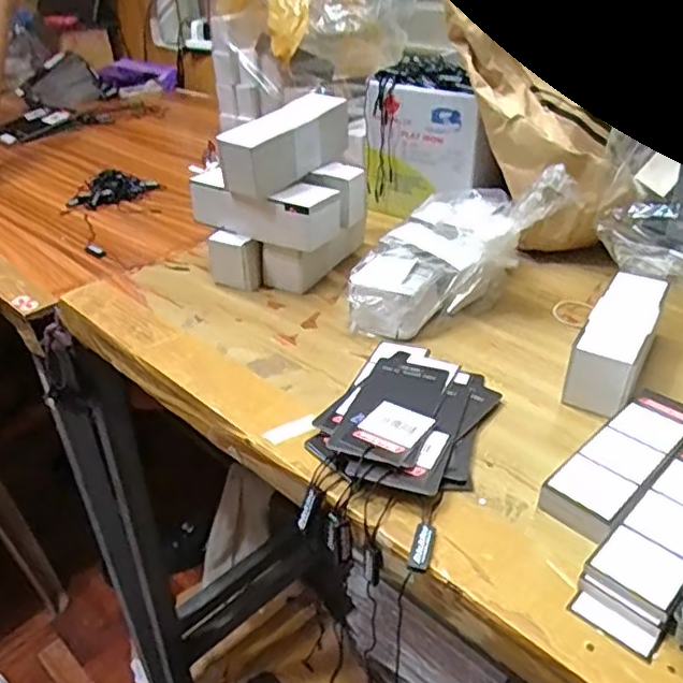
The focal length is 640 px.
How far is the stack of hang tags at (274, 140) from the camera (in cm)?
52.8
